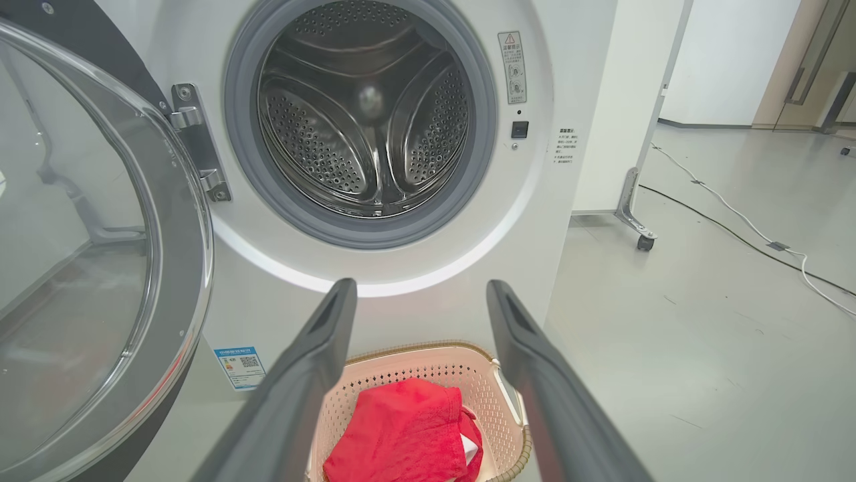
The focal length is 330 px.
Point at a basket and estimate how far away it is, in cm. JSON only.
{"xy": [453, 363], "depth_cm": 50.6}
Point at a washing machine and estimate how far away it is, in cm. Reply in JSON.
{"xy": [265, 148], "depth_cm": 39.1}
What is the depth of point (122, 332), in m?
0.257
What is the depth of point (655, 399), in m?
0.575
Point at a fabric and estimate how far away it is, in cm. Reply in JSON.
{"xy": [399, 446], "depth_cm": 39.2}
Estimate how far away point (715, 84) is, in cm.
244.6
